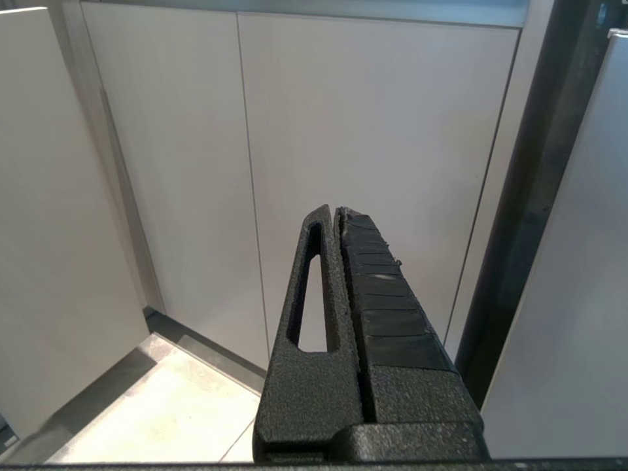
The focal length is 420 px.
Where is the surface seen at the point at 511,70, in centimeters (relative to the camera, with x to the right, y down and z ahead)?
(17.6, -14.7, 37.7)

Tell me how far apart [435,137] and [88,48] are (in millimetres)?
558

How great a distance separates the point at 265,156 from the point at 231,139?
0.06 metres

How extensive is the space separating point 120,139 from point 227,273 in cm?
29.8

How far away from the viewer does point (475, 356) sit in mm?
555

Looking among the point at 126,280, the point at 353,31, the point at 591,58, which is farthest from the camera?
the point at 126,280

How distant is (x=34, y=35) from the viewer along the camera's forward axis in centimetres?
55.5

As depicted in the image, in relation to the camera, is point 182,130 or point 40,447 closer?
point 182,130

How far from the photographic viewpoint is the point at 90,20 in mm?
613

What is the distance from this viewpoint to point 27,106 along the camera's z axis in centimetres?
57.2

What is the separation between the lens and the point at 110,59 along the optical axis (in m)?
0.63

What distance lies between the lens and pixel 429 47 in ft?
1.30

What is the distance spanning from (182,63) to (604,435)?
0.64m

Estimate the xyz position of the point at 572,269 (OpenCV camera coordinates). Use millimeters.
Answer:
(207, 27, 340)

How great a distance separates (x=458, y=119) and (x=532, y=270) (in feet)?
0.53

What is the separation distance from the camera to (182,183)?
0.69 m

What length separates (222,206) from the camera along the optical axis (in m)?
0.67

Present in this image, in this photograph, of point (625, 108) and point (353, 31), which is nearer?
point (625, 108)

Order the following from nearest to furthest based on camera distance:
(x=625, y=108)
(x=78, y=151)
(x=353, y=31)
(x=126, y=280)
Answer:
1. (x=625, y=108)
2. (x=353, y=31)
3. (x=78, y=151)
4. (x=126, y=280)

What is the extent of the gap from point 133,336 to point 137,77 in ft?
1.72

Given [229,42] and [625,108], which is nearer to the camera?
[625,108]

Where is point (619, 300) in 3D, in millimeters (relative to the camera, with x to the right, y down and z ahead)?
(239, 51, 330)

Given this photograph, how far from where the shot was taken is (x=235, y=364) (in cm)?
95.3
